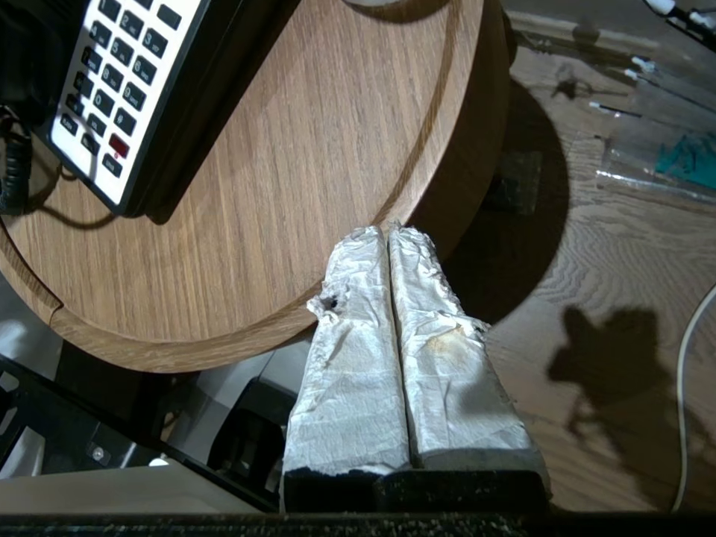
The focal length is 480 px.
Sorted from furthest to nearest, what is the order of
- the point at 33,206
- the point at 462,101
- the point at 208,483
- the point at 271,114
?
the point at 208,483, the point at 33,206, the point at 271,114, the point at 462,101

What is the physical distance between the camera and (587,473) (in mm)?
757

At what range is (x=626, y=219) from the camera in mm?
727

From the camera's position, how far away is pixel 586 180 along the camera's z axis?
2.448ft

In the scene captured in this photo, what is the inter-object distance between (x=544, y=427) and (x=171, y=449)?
579mm

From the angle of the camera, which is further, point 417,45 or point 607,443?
point 607,443

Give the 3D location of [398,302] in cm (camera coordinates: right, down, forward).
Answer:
(0.8, 0.7, 9.7)

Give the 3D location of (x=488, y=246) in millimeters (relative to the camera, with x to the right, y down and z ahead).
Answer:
(218, -36, 801)

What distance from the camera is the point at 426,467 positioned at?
0.229 feet

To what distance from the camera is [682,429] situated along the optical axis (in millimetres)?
712

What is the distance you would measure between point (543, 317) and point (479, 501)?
0.765m

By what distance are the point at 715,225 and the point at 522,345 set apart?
32.0 centimetres

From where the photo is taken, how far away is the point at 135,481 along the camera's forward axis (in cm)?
37.1

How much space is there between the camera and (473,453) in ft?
0.233

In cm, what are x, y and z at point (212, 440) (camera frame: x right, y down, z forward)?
(-21.0, 25.0, 68.6)

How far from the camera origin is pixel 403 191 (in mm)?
235

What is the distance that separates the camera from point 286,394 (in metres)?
0.648

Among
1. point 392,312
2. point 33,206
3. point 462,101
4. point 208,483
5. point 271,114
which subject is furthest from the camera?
point 208,483

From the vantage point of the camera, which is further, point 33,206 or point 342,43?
point 33,206

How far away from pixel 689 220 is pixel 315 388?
79.0 cm

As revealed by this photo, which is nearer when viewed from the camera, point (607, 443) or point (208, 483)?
point (208, 483)

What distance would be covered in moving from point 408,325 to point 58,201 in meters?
0.341
